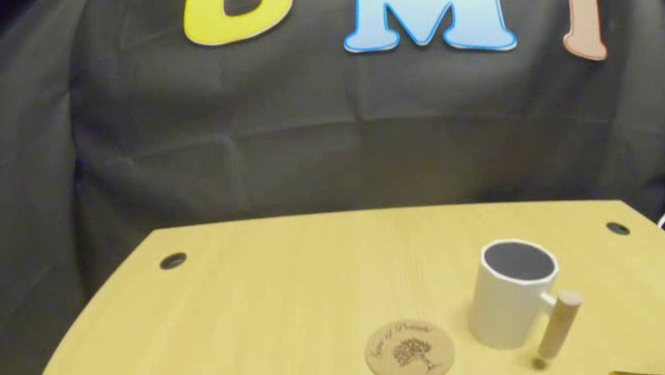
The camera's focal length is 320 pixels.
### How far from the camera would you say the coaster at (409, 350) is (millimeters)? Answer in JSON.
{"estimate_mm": 280}

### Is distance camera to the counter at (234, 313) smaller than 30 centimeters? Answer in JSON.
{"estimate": false}

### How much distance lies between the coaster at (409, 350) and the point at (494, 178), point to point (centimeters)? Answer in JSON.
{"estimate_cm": 57.6}

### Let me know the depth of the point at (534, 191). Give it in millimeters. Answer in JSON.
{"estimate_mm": 704}

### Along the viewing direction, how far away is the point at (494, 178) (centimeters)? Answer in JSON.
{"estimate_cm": 70.7}

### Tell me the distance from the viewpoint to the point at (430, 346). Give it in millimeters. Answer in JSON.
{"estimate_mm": 281}

